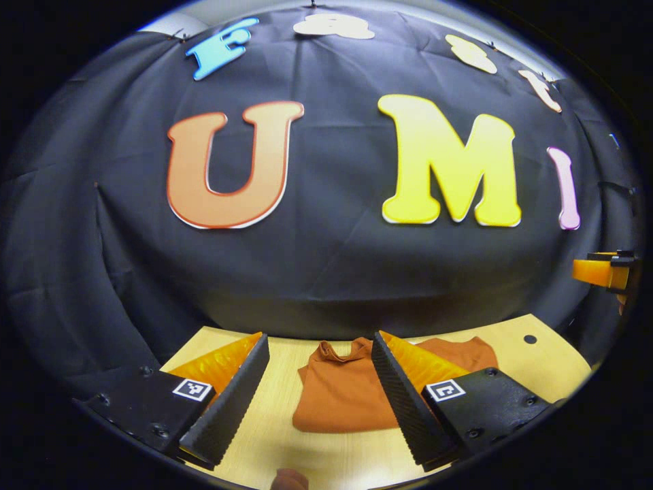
What depth would a depth sensor at the camera report for point (486, 124), in centimetres? Roughly is fine. Digits only.
Answer:
34
How far back from the lens is the black cloth wall at (328, 272), in centimetres? Roughly is fine. Digits only.
Answer:
42
What's the distance between point (336, 124) and the black cloth wall at (328, 272), in centimetres? Roughly is fine. Digits only.
Answer:
34
How far apart, point to point, are point (486, 124) and point (193, 173), in centimetres? Roughly is fine. Digits only.
Answer:
70
Now find how far point (394, 182) is from point (470, 158). Report lengths in centimetres. Roughly is fine. Digits only.
Answer:
20
Work out how far point (336, 124) is from the camera's viewpoint. Report lengths in centimetres. Roughly is fine. Digits only.
Answer:
38
Compute the depth of point (343, 286) in camera coordinates. Report lengths in centimetres. Roughly is fine. Digits only.
Answer:
43
Guess how far point (394, 182) is from the lens. Report lengths in centimetres. Roughly is fine. Digits only.
Answer:
38
